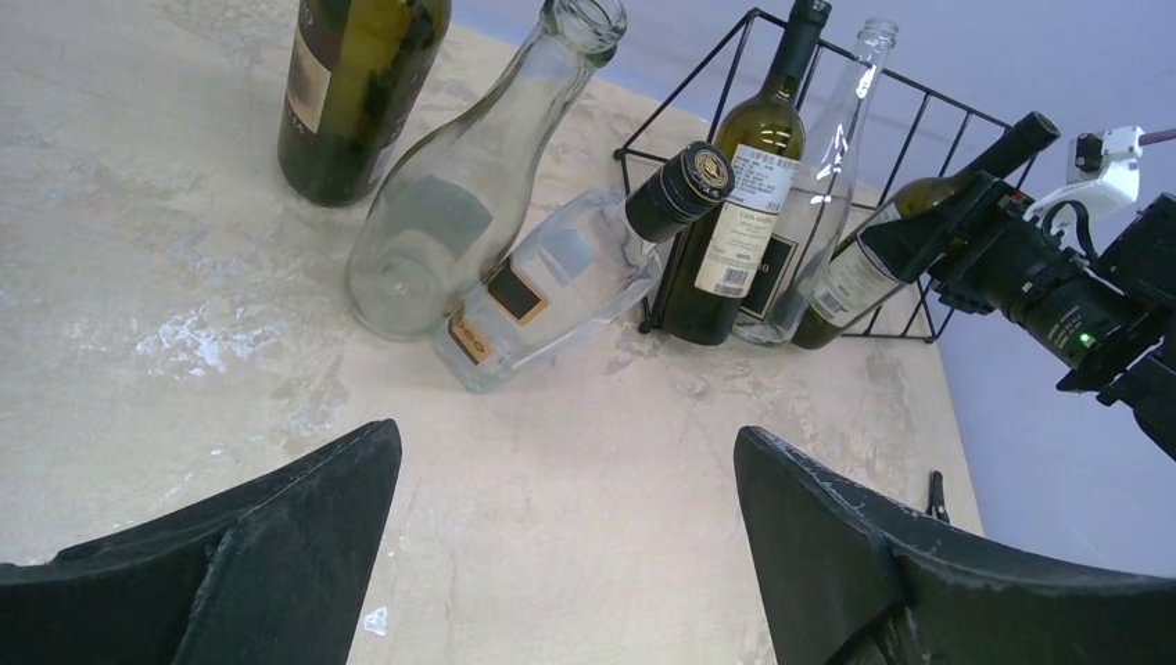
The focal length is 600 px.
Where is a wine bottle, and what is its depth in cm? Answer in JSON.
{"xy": [720, 245], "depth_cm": 50.8}
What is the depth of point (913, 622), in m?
0.070
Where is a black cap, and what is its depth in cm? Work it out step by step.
Position in the image: (688, 187)
Opposite edges: (633, 226), (725, 158)
Size in the image = √((725 − 633)² + (226 − 158)²) = 114 px
Real size ≈ 5.2 cm
Distance = focal length × real size / size in the image = 600 × 5.2 / 114 = 27.4 cm
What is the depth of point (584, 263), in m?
0.320
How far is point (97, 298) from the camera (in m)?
0.360
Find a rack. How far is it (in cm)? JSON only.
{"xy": [936, 322], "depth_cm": 89.0}
